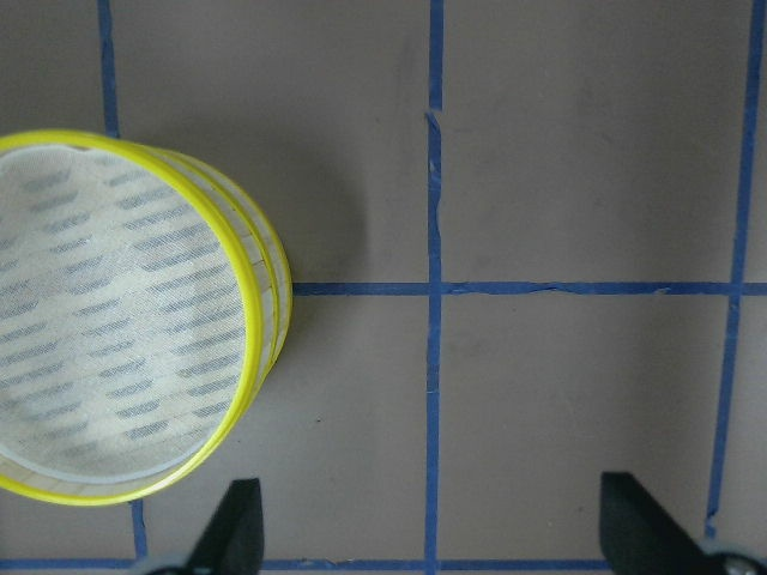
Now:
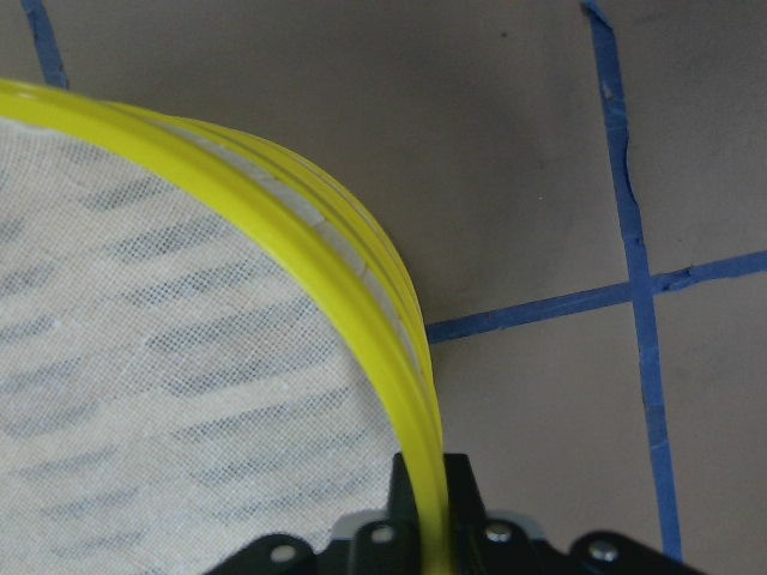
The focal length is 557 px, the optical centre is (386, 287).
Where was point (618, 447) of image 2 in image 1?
[407, 387]
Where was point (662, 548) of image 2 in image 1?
[426, 463]
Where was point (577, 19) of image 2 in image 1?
[420, 121]
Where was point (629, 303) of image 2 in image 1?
[426, 296]
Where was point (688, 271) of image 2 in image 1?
[465, 284]
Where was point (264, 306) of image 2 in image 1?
[190, 228]
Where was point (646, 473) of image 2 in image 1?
[422, 409]
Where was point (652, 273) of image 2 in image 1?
[443, 281]
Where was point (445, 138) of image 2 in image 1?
[332, 172]
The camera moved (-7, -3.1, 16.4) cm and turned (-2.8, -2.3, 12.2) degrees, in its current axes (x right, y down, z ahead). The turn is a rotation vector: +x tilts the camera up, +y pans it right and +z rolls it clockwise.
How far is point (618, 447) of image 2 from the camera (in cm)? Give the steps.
Match in image 1: (407, 387)
Lens distortion: small
Corrected for the turn = (407, 387) rotated by (2.8, 2.3, -12.2) degrees = (447, 351)
Disparity in x = 447 - 618 = -171 px
Pixels from centre = 447 - 386 = 61 px
Depth = (focal length · move right - pixels from centre · move ahead) / disparity = (557 · (-7) - 61 · 16.4) / (-171) = (-3899 - 1000.4) / (-171) = -4899.4 / (-171) = 28.7 cm
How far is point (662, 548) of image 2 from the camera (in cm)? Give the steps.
Match in image 1: (426, 463)
Lens distortion: small
Corrected for the turn = (426, 463) rotated by (2.8, 2.3, -12.2) degrees = (481, 420)
Disparity in x = 481 - 662 = -181 px
Pixels from centre = 481 - 386 = 95 px
Depth = (focal length · move right - pixels from centre · move ahead) / disparity = (557 · (-7) - 95 · 16.4) / (-181) = (-3899 - 1558) / (-181) = -5457 / (-181) = 30.1 cm
